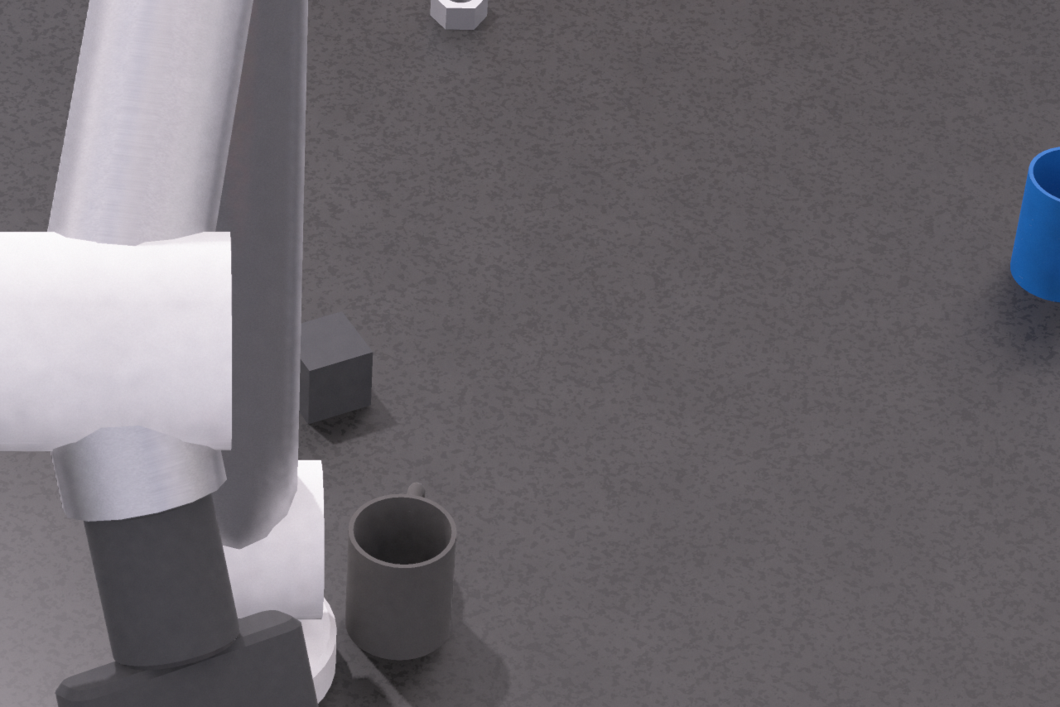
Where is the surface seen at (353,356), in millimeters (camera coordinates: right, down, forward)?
(-117, 2, 2228)

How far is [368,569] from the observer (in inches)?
80.30

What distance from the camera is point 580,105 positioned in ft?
8.34

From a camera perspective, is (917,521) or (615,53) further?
(615,53)

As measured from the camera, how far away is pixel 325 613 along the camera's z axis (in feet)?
6.75

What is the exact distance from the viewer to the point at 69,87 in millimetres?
2519

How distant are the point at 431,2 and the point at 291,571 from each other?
2.515ft

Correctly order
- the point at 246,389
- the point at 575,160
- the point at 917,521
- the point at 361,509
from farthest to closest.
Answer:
the point at 575,160 → the point at 917,521 → the point at 361,509 → the point at 246,389

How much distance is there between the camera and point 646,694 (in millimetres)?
2071

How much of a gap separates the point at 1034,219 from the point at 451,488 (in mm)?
473

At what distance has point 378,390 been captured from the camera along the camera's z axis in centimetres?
227.5

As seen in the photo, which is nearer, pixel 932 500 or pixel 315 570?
pixel 315 570

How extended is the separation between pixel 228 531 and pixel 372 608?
5.79 inches

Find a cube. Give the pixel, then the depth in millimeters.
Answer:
[333,368], 2224 millimeters

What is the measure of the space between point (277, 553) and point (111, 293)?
55.6 centimetres

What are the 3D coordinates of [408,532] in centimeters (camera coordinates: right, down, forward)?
(-7.6, 11.2, 209.7)

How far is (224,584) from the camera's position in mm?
1477

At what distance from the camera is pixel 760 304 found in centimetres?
237.1
